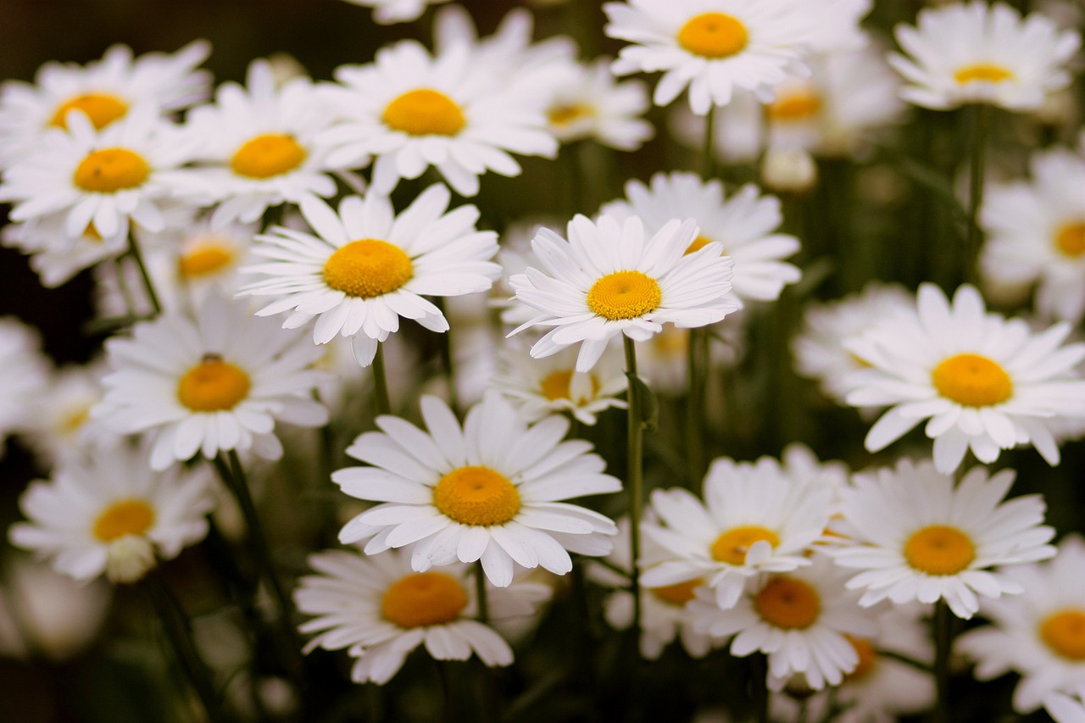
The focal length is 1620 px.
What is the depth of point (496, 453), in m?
0.361
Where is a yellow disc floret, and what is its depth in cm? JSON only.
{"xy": [368, 268], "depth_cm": 35.5}
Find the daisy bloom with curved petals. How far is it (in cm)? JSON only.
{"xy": [477, 491], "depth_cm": 34.7}
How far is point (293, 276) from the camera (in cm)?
35.7
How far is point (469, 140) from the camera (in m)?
0.398
